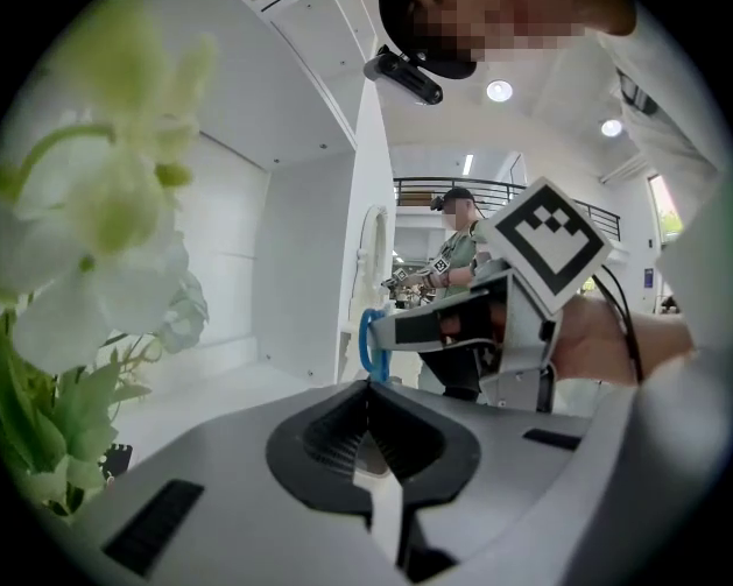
(1) Which sits closer to the camera, the surface at (400, 396) or the surface at (481, 416), in this frame? Reply in plain English.
Solution: Weighing the surface at (400, 396) against the surface at (481, 416) for camera distance, the nearer is the surface at (481, 416).
(2) I need to know: is the surface at (409, 224) over 240 cm from the camera? (yes/no)
Solution: yes
(3) Which one's further back, the surface at (438, 225) or the surface at (371, 190)? Reply in plain English.
Solution: Between the surface at (438, 225) and the surface at (371, 190), the one lying at greater depth is the surface at (438, 225).
(4) Work out how far the surface at (251, 304) is from the camera's viewpoint. No need to be exact. Reply in plain English.
Solution: The estimated depth of the surface at (251, 304) from the camera is 40 cm.
(5) If I'm looking through this camera, how far away is the surface at (380, 217)? No need to be exact. Reply in plain English.
Solution: The z-distance from the camera to the surface at (380, 217) is 137 cm.
(6) The surface at (409, 224) and the surface at (438, 225): distance? No need to be exact. Reply in plain English.
Solution: As the crow flies, the surface at (409, 224) to the surface at (438, 225) is 65 cm.
